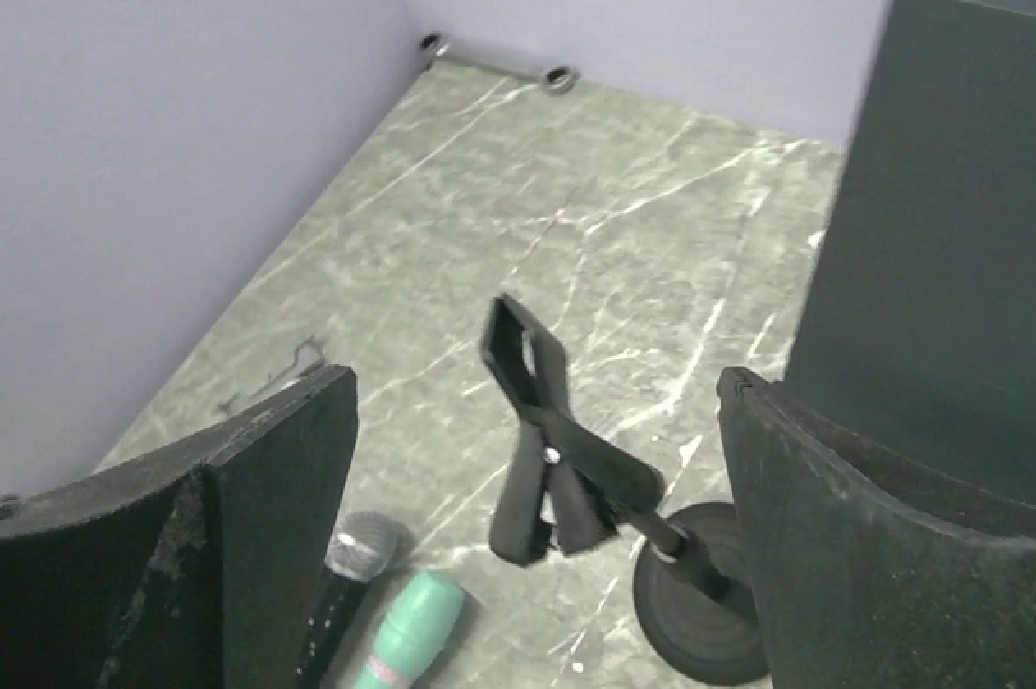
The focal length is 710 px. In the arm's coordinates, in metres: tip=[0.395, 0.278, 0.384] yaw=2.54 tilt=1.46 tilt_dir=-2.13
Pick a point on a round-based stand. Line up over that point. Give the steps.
Round-based stand: pixel (705, 640)
Spot straight below the gripper: (614, 474)
Error right in the picture ≈ -0.027 m (measured in the arm's xy plane; from this camera angle, the point appears right of the landing spot)
Error up in the picture ≈ -0.007 m
Picture right, in the arm's axes = (cos(yaw), sin(yaw)) = (cos(2.54), sin(2.54)) = (-0.824, 0.566)
Picture up, in the arm's axes = (-sin(yaw), cos(yaw)) = (-0.566, -0.824)
Move = error right × picture right + error up × picture up = -0.027 × (-0.824, 0.566) + (-0.007) × (-0.566, -0.824) = (0.026, -0.010) m
Target = tip + move = (0.395, 0.278) + (0.026, -0.010) = (0.421, 0.268) m
Length of the move = √(0.026² + (-0.010)²) = 0.028 m
Lined up before moving (within 0.02 m)? 0.028 ≥ 0.02, so no
